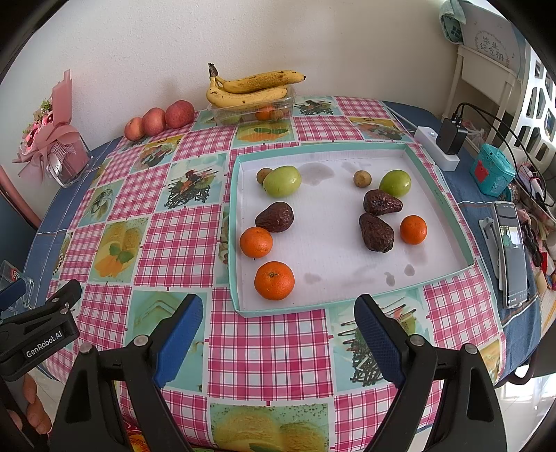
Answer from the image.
What distance is the surface at (265, 218) from the camera at (inches)? Roughly is fine. -> 10 in, roughly.
I'd like the distance from the camera to the surface at (192, 254). Measure in inches. Roughly is fine. -> It's 10 in away.
Work out how far the surface at (379, 332) is from the camera's viewpoint. Measure in inches. Roughly is fine. -> About 3 in from the camera.
What's the distance to the surface at (140, 293) from the camera position (inches)? Roughly is fine. -> Approximately 9 in.
Which of these two is further from the camera: the surface at (297, 173), the surface at (261, 62)? -> The surface at (261, 62) is more distant.
